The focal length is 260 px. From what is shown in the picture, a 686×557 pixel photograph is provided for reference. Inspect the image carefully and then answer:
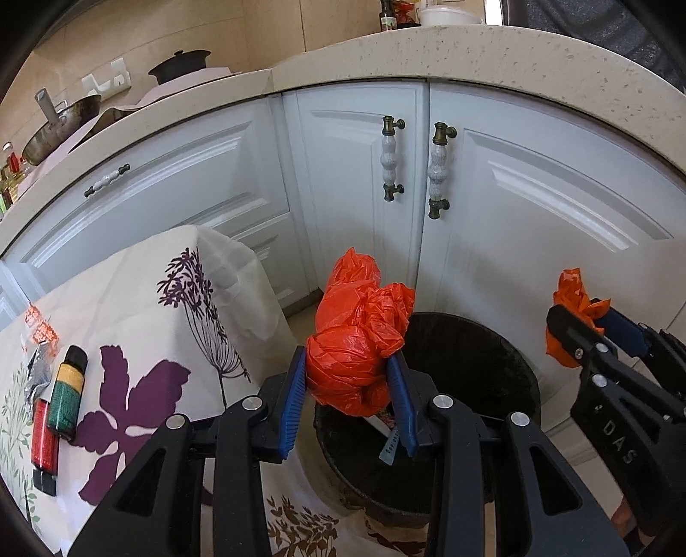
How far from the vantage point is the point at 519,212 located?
0.722 feet

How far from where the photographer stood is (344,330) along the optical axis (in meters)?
0.108

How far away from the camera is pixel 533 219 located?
21.0 centimetres

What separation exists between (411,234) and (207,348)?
1.032 feet

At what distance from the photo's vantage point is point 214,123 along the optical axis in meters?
0.423

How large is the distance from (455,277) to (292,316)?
66.3 centimetres

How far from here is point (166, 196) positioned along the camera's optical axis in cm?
44.6

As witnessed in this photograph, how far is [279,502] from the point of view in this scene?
0.158 m

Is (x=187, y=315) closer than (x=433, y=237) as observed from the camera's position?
Yes

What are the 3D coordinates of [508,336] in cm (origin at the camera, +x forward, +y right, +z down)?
(30.5, 22.0, 6.6)

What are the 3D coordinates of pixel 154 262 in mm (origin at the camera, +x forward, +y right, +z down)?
(202, -184, -24)

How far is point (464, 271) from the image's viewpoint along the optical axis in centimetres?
32.9

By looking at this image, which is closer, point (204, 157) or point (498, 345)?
point (498, 345)

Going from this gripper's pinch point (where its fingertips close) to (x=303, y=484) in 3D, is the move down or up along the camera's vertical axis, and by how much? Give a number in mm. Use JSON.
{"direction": "down", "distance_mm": 199}

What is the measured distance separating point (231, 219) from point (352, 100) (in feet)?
1.328

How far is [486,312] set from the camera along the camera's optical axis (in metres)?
0.324

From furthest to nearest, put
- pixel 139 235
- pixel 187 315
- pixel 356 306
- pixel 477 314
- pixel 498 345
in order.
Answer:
pixel 139 235 → pixel 477 314 → pixel 498 345 → pixel 187 315 → pixel 356 306

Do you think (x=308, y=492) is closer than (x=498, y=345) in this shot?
Yes

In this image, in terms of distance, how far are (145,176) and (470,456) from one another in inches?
24.65

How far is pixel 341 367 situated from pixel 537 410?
283 mm

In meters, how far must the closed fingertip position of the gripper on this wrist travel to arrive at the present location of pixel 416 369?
0.298

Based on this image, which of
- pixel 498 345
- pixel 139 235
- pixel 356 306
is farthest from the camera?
pixel 139 235

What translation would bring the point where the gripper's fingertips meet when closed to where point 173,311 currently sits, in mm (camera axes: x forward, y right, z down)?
(24, -120, -18)

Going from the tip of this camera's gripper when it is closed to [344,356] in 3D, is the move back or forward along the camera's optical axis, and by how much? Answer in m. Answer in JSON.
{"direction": "back", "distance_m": 0.027}

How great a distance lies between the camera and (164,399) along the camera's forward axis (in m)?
0.106

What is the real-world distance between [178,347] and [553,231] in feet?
1.073

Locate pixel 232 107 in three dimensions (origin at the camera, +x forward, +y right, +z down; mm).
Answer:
(421, -242, -382)
